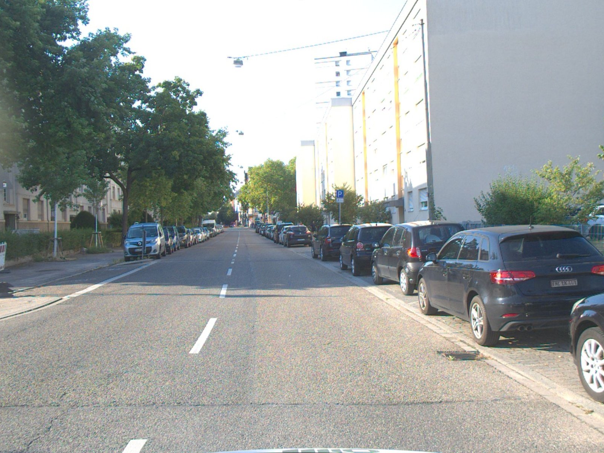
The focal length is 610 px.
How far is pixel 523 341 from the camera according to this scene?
8172 millimetres

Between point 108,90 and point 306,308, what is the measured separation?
10817mm

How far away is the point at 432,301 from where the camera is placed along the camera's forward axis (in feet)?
33.5

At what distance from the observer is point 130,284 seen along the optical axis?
17.1 meters

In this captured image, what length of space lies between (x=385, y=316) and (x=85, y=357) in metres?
5.31

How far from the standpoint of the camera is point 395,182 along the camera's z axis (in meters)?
49.5

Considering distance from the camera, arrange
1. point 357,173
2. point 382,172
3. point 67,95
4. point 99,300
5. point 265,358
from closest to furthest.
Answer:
1. point 265,358
2. point 99,300
3. point 67,95
4. point 382,172
5. point 357,173

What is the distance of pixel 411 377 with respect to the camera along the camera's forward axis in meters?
6.41

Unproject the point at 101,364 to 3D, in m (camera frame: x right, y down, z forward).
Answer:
(-2.30, 1.50, 6.99)

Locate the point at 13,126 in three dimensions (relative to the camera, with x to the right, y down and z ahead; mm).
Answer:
(-8279, -2724, 17402)

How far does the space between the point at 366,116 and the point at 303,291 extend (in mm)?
50567

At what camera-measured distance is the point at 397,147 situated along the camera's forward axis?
1911 inches

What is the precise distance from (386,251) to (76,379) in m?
9.72

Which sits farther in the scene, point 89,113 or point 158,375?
point 89,113

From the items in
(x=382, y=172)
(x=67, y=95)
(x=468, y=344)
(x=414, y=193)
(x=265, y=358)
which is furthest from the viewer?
(x=382, y=172)

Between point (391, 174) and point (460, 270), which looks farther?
point (391, 174)

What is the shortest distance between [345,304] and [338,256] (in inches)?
496

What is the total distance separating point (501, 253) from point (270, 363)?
3140 mm

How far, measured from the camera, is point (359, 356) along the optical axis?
745 cm

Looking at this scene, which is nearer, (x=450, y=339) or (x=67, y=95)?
(x=450, y=339)

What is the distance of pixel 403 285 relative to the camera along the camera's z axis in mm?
13269

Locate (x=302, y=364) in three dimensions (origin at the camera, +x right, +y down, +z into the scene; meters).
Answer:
(0.01, 1.54, 7.17)

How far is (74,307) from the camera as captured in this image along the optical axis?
12.2 metres
